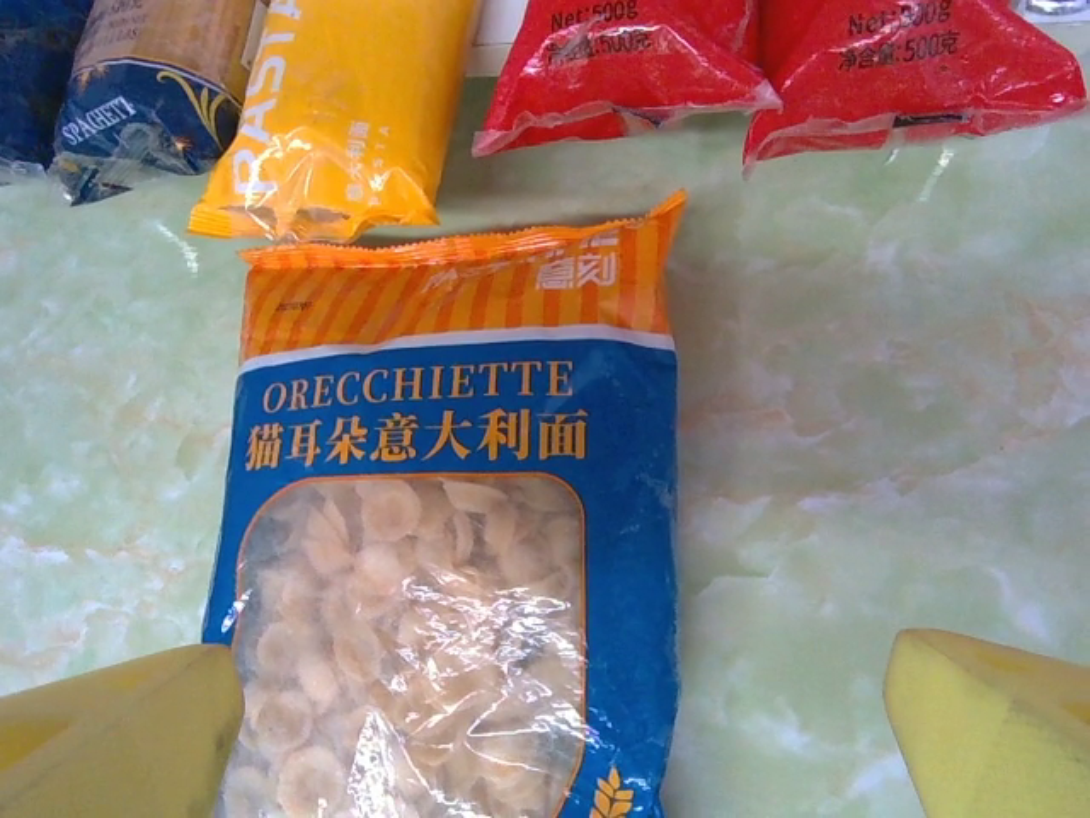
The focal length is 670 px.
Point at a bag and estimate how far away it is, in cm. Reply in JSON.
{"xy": [445, 597], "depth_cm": 20.8}
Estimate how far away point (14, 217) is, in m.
0.345
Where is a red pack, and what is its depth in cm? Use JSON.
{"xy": [610, 69], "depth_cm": 18.3}
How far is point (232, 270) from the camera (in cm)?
31.1
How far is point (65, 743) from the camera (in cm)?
6.6
